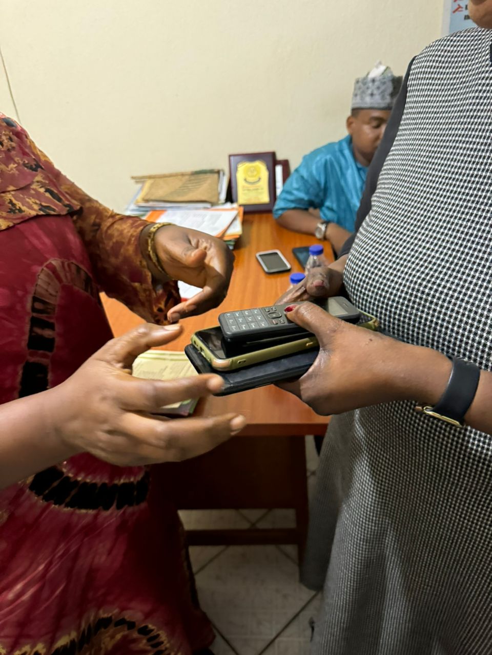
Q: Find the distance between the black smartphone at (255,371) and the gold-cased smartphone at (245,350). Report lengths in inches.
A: 1.0 inches
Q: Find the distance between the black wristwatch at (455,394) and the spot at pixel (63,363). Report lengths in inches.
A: 15.7 inches
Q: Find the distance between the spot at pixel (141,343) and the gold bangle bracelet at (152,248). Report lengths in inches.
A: 11.4 inches
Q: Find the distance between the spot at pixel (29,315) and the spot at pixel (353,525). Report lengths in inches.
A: 18.9 inches
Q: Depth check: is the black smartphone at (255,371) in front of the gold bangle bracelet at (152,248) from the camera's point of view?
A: Yes
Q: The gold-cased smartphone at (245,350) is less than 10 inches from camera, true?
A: No
